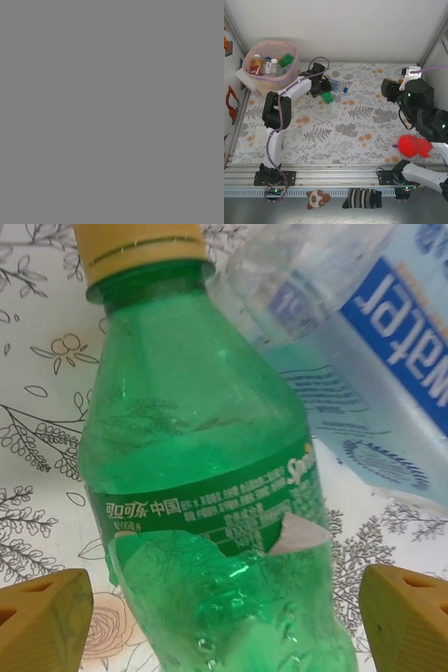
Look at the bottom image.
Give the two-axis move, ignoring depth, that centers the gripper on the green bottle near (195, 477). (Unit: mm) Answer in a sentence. The alignment correction needed for the green bottle near (195, 477) in the gripper frame is 6 mm left and 35 mm up.
